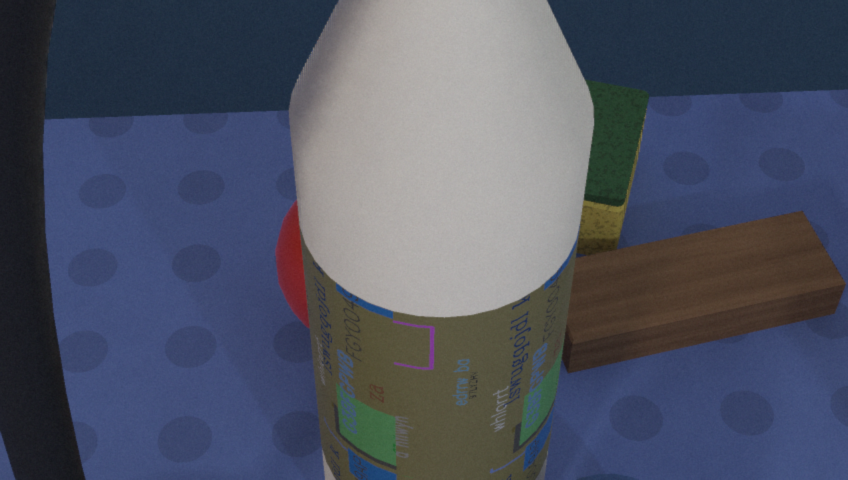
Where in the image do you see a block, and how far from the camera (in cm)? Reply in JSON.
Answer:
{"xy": [697, 290], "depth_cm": 51.3}

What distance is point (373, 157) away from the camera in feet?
1.025

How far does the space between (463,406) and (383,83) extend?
0.359ft

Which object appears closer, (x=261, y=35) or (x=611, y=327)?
(x=611, y=327)

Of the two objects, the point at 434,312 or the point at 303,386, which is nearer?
the point at 434,312

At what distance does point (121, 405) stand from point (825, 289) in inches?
10.52

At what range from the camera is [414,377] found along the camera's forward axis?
365 mm

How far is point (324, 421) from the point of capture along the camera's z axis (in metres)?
0.421

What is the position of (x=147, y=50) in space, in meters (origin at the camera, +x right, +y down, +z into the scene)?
(-0.200, -0.137, 0.987)

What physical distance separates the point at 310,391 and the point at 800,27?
630 millimetres

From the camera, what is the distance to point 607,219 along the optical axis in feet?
1.737

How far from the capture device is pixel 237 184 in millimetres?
575

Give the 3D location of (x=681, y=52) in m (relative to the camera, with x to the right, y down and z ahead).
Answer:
(0.192, -0.140, 1.019)

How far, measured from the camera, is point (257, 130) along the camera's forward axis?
596 millimetres

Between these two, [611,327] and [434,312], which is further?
[611,327]

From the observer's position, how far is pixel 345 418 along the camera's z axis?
0.399 metres

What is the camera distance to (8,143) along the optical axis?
194mm

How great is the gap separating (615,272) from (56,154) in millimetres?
245
